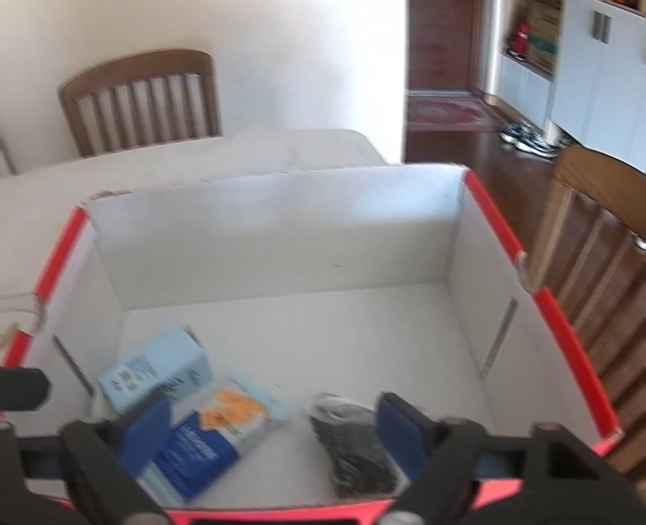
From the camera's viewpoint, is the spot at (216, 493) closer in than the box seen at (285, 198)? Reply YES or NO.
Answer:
YES
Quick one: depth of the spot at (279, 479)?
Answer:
Roughly 23.2 centimeters.
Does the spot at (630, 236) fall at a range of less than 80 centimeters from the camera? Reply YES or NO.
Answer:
YES
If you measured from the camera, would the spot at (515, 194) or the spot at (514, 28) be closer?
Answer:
the spot at (515, 194)
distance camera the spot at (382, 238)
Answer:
Its depth is about 32.3 centimeters.
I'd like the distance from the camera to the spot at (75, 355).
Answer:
23.5 centimeters from the camera.
